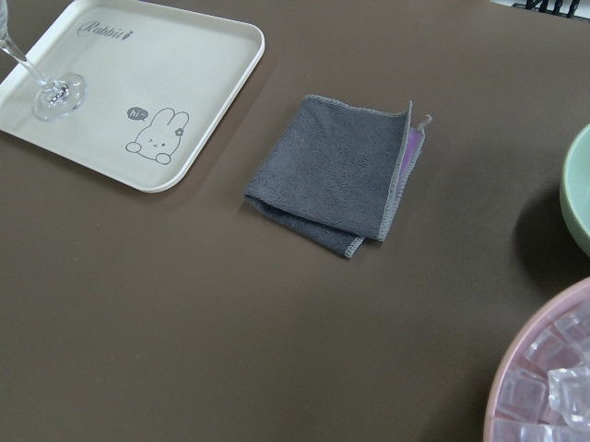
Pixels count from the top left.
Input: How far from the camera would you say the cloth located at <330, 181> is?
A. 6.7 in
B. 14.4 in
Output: B
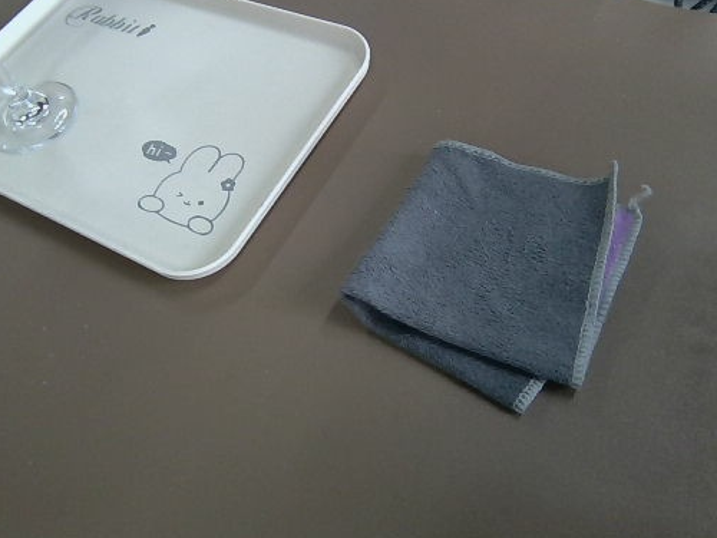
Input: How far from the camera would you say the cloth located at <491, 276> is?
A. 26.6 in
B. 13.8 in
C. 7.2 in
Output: B
